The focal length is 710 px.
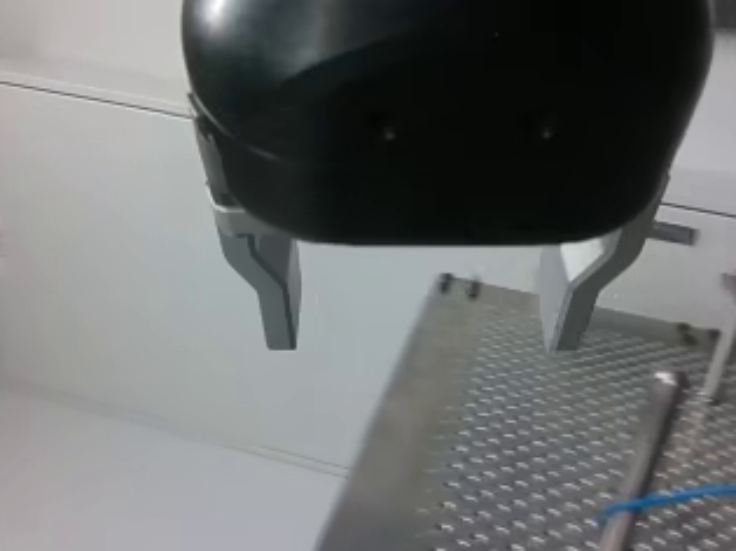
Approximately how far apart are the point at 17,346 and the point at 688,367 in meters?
1.427

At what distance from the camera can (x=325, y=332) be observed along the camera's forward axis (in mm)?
1377

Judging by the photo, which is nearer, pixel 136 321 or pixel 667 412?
pixel 667 412

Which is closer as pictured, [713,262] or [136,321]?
[713,262]

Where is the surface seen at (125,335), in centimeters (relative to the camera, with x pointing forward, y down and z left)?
(148.9, 12.5, 50.9)

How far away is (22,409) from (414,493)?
4.593ft

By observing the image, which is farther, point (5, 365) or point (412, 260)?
point (5, 365)

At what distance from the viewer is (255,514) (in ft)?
4.425

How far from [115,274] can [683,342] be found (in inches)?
43.71

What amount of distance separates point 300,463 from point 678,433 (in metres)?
1.079

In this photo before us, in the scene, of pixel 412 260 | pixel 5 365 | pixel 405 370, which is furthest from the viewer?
pixel 5 365

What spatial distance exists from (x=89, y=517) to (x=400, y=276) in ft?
2.360

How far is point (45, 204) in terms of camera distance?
1.423 metres

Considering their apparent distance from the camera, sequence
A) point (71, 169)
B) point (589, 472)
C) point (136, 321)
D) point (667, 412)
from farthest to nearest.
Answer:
1. point (136, 321)
2. point (71, 169)
3. point (589, 472)
4. point (667, 412)

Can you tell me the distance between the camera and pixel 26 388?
5.315 feet

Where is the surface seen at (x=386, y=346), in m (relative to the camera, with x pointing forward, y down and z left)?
(1.362, 0.137, -0.036)

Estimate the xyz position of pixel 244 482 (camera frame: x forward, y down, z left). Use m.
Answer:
(1.437, 0.422, 0.252)

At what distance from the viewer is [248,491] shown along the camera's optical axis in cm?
140.8

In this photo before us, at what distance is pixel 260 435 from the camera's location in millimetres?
1502

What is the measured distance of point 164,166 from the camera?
1.323m

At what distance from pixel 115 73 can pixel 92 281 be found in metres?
0.426

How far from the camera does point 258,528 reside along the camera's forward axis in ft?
4.324

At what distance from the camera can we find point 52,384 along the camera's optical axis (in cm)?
159.1
